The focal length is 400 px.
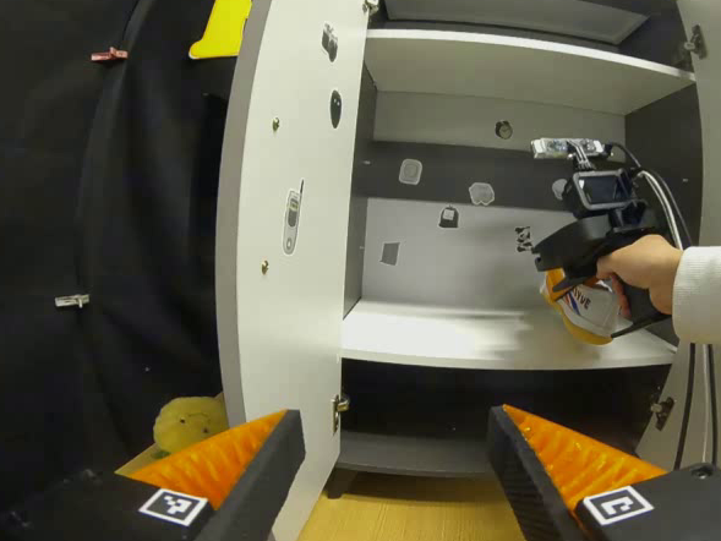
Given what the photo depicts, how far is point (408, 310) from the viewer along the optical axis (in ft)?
2.185

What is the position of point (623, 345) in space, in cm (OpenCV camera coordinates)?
(36.8, 13.3, 45.8)

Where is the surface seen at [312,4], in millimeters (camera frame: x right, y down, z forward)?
(-43, -232, 237)

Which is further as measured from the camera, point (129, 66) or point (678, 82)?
point (129, 66)

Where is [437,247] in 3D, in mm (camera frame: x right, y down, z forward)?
(143, -47, 716)

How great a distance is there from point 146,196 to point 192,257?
21.3 cm

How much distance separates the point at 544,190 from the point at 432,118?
0.865ft

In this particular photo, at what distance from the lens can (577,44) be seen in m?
0.575

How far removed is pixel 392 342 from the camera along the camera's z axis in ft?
1.668

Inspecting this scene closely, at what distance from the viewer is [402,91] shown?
0.665 m

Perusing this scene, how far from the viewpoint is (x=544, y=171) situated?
25.83 inches

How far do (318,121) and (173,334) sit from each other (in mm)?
842

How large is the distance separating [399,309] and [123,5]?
1193mm

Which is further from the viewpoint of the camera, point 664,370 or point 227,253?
point 664,370

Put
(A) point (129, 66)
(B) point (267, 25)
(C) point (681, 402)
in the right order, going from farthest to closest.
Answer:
1. (A) point (129, 66)
2. (C) point (681, 402)
3. (B) point (267, 25)

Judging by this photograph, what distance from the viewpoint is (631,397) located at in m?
0.500

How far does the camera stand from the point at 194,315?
0.917 metres

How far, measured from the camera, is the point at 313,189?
0.325 metres

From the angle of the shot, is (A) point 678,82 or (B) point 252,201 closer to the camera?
(B) point 252,201

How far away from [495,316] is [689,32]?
625mm

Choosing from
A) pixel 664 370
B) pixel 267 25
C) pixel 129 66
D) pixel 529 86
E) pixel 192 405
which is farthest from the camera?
pixel 129 66

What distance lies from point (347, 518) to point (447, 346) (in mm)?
358

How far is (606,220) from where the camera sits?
31.4 centimetres
